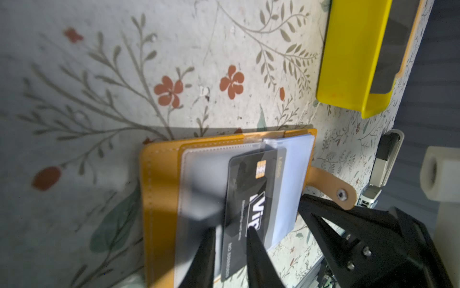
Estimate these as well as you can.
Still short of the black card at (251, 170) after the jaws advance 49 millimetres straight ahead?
No

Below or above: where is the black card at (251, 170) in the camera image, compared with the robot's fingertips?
In the camera image, the black card at (251, 170) is above the robot's fingertips.

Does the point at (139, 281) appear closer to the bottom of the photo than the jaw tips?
Yes.

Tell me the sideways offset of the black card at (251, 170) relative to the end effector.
15 millimetres right, more or less.

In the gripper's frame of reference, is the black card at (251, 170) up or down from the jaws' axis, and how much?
28 millimetres up in the wrist view.

